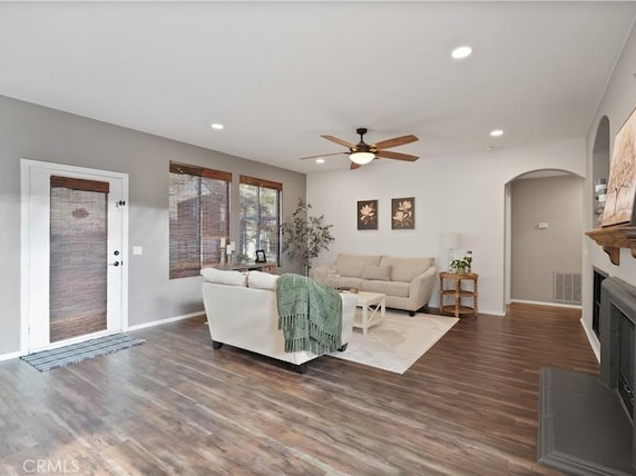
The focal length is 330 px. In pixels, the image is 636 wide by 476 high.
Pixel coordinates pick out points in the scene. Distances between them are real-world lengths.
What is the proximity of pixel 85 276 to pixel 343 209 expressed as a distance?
4.85m

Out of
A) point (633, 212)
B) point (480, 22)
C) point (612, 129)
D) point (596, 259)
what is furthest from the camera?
point (596, 259)

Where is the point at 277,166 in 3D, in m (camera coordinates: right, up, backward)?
(-0.86, 1.55, -7.11)

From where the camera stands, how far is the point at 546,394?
265 centimetres

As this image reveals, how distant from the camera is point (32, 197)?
3823mm

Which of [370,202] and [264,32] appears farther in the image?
[370,202]

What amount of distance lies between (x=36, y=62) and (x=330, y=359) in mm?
3909

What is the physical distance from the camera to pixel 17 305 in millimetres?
3706

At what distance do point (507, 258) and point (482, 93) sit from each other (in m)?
3.63

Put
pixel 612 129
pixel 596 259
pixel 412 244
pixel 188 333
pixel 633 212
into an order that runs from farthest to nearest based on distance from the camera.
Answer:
pixel 412 244
pixel 188 333
pixel 596 259
pixel 612 129
pixel 633 212

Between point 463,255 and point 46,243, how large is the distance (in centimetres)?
616

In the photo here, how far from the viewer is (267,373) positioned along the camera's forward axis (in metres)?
3.22

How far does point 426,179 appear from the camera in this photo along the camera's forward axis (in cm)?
629

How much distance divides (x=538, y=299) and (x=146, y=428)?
712 cm

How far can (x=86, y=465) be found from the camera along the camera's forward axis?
6.41 ft

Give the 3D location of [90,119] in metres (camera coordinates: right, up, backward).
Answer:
(-2.93, 1.53, -4.32)

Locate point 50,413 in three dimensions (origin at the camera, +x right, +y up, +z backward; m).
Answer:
(-2.01, -1.32, -2.54)

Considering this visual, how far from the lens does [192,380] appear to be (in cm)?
305

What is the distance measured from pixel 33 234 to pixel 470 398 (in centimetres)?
482

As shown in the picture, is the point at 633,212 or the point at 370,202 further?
the point at 370,202

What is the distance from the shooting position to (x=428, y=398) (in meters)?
2.67

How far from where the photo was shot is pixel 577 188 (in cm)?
622

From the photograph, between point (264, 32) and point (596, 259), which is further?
point (596, 259)
